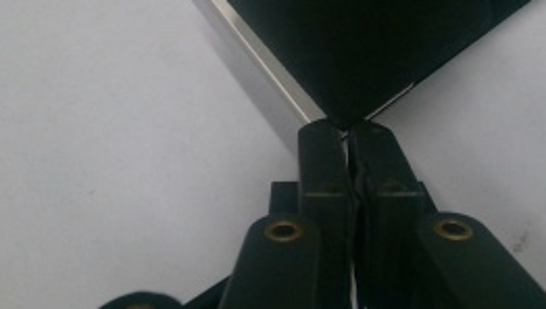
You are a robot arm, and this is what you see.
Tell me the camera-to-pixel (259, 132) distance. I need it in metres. 0.119
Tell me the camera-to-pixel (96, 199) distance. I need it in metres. 0.118
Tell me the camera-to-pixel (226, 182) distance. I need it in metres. 0.116
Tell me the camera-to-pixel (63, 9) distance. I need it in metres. 0.133
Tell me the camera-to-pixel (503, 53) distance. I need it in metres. 0.119
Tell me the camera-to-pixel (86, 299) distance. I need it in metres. 0.112
